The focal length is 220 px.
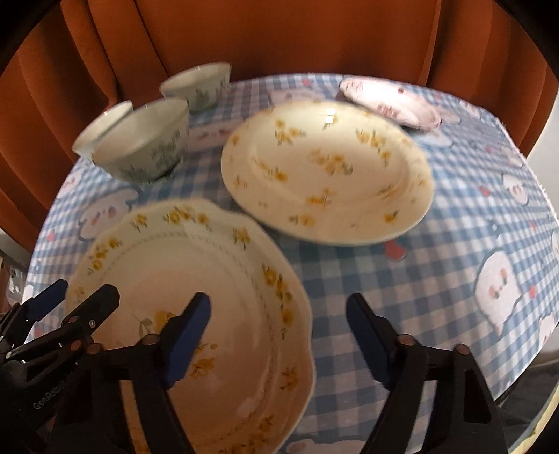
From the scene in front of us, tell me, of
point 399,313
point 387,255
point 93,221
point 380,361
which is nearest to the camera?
point 380,361

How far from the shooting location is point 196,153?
0.809 feet

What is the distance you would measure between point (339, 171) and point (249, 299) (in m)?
0.15

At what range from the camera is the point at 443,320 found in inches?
5.17

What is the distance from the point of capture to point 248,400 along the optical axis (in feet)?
0.35

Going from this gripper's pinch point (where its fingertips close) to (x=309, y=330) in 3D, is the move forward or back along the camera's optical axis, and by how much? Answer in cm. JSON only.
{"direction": "back", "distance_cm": 2.1}

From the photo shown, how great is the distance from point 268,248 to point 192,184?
5.46 inches

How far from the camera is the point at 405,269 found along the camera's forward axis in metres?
0.16

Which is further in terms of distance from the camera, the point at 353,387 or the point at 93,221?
the point at 93,221

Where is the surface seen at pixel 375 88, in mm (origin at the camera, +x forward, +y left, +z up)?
(296, -181, 280)

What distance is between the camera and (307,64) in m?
0.34

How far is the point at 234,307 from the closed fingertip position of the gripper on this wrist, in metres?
0.03

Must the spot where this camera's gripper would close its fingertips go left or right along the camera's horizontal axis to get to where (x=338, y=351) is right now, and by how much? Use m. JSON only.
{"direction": "right", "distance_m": 0.041}

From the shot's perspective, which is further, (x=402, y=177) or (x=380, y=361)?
(x=402, y=177)

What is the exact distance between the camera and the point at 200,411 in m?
0.11

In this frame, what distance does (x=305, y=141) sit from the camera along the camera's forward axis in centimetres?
22.7

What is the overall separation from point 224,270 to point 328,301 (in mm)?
79

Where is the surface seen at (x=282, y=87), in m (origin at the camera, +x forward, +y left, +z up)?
(0.342, -0.010, 0.296)

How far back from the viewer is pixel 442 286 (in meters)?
0.15

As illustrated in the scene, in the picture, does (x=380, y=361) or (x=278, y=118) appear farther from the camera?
(x=278, y=118)

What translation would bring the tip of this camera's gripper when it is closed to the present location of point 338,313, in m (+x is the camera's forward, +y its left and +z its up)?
(0.017, -0.043, -0.018)

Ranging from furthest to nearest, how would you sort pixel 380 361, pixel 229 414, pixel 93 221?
pixel 93 221
pixel 229 414
pixel 380 361

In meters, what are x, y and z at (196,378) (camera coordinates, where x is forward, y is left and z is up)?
(0.120, 0.057, -0.097)

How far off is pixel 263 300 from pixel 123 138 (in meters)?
0.26

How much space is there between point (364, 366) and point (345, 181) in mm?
163

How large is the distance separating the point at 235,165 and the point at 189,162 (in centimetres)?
9.9

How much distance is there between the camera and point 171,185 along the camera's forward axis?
0.726 feet
